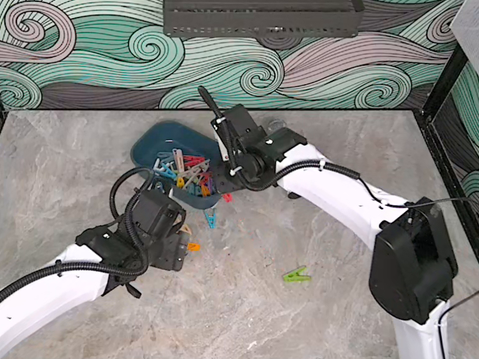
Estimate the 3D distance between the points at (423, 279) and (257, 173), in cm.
25.4
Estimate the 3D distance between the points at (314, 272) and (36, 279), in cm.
61.5
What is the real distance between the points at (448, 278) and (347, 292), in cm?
36.6
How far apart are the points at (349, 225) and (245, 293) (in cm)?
39.2
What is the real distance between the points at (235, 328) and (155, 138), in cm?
47.2
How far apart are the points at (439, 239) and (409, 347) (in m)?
0.17
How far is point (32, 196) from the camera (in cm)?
106.2
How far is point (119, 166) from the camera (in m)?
1.12
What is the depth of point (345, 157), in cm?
114.1
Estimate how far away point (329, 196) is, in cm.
59.7
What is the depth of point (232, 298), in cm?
90.2
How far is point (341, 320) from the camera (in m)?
0.87
